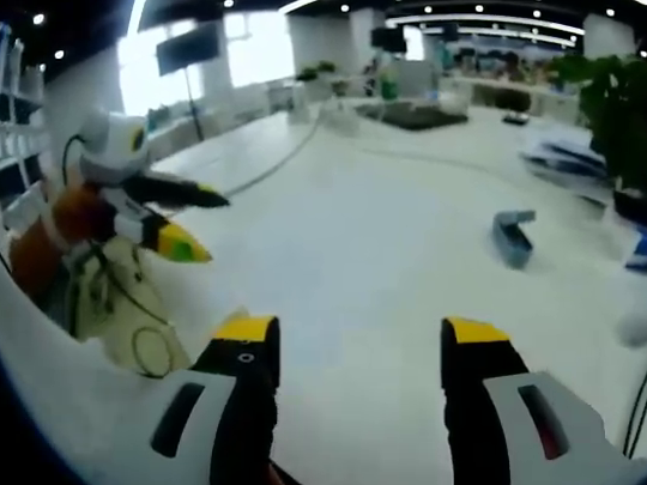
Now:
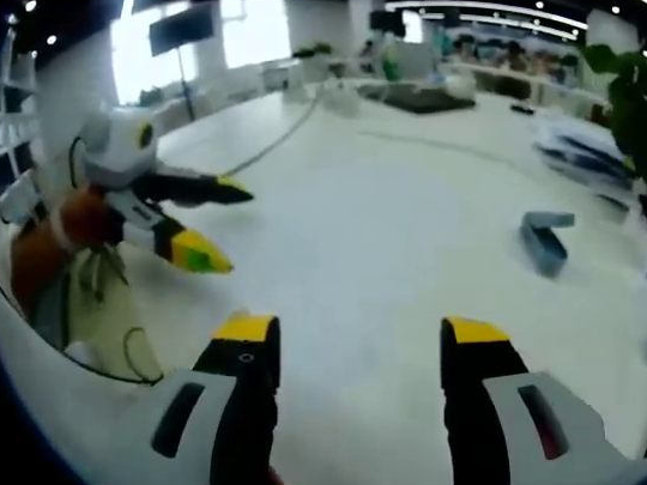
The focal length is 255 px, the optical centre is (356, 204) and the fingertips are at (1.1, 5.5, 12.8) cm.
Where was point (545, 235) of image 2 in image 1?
[514, 231]
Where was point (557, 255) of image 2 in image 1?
[524, 249]
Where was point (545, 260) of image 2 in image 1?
[514, 254]
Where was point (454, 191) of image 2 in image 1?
[438, 199]
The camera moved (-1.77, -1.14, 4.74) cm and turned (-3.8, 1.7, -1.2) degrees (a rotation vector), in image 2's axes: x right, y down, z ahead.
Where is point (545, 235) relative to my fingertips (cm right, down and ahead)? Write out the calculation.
In image 1: (514, 231)
Lens distortion: too large to triangulate
Depth by eye ≈ 19.2 cm
Right of the camera ≈ 17.9 cm
Down from the camera ≈ 2.9 cm
Offset = (right, down, depth) - fingertips = (17.9, 2.9, 19.2) - (1.1, 5.5, 12.8) = (16.8, -2.6, 6.4) cm
Between the fingers? no
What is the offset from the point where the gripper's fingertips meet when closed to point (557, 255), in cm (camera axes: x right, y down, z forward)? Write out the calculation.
In image 1: (524, 249)
Lens distortion: too large to triangulate
Depth by eye ≈ 17.1 cm
Right of the camera ≈ 17.8 cm
Down from the camera ≈ 4.5 cm
Offset = (right, down, depth) - fingertips = (17.8, 4.5, 17.1) - (1.1, 5.5, 12.8) = (16.7, -1.0, 4.3) cm
Between the fingers? no
